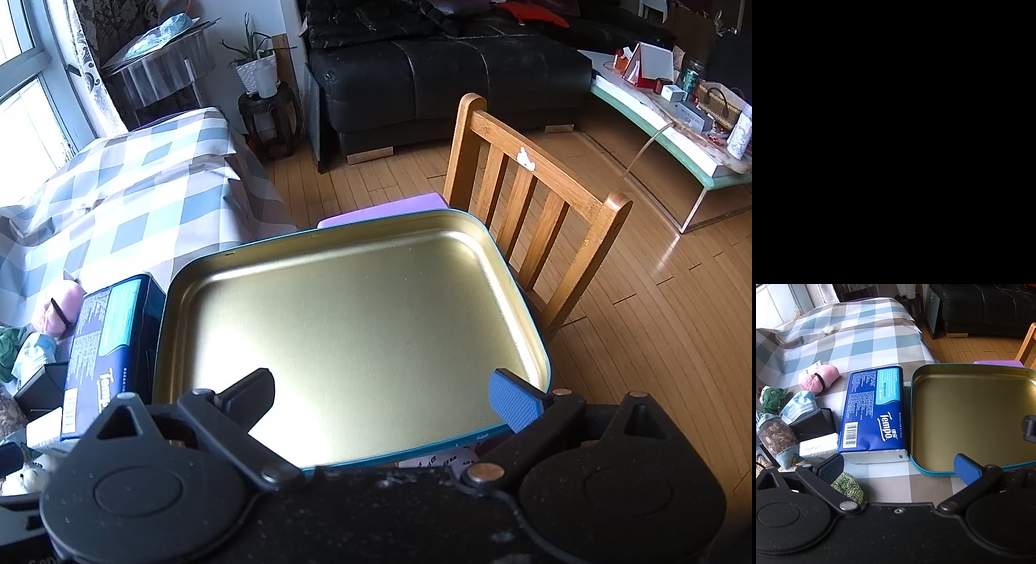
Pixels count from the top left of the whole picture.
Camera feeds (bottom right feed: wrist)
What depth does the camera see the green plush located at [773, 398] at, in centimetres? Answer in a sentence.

In camera coordinates, the green plush located at [773, 398] has a depth of 31.9 centimetres.

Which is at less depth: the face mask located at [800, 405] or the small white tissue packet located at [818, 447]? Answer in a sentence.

Of the face mask located at [800, 405] and the small white tissue packet located at [818, 447], the lower depth value goes to the small white tissue packet.

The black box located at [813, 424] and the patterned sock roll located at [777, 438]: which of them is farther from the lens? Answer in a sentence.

Of the black box located at [813, 424] and the patterned sock roll located at [777, 438], the one farther from the camera is the black box.

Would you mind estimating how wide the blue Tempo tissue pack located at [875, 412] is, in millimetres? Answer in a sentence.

Side to side, the width of the blue Tempo tissue pack located at [875, 412] is about 89 millimetres.

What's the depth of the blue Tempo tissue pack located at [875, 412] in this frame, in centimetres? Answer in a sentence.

The depth of the blue Tempo tissue pack located at [875, 412] is 23.6 centimetres.

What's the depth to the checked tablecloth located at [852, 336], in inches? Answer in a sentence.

From the viewpoint of this photo, the checked tablecloth located at [852, 336] is 18.0 inches away.

